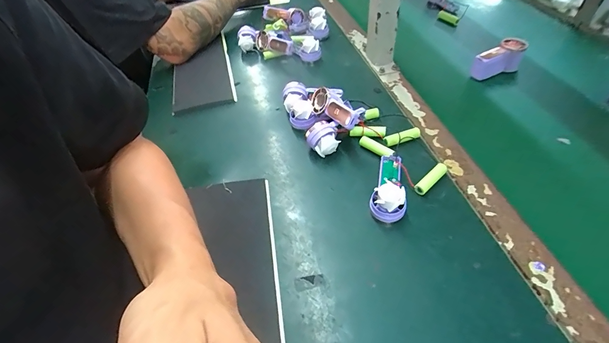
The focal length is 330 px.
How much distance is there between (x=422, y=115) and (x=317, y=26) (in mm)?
345

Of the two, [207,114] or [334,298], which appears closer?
[334,298]

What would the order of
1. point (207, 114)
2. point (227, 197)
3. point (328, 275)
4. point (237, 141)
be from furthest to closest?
point (207, 114)
point (237, 141)
point (227, 197)
point (328, 275)

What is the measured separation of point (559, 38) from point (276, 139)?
0.61 m

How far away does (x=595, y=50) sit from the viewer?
602 mm

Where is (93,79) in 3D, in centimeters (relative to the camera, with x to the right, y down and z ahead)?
(-17.7, -7.7, 27.5)

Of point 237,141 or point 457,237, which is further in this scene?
point 237,141

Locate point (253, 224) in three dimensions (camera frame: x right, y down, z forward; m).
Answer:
(-0.059, 0.062, 0.380)

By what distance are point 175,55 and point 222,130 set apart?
22.9 centimetres

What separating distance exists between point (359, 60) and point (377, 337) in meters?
0.51

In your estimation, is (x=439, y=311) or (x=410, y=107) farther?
(x=410, y=107)

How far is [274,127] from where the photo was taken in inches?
20.60

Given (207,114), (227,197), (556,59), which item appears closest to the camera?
(227,197)

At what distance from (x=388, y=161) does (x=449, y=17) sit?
0.52 m

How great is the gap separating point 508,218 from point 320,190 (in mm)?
216

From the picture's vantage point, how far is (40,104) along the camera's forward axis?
0.701 feet

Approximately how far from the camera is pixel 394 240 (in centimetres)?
36.6

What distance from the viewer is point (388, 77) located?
0.59m

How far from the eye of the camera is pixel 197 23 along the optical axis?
668mm

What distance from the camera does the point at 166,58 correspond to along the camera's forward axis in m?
0.66

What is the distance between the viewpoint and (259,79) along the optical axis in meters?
0.63

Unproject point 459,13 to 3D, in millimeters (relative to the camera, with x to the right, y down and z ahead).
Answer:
(355, -362, 753)

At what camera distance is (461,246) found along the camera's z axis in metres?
0.35
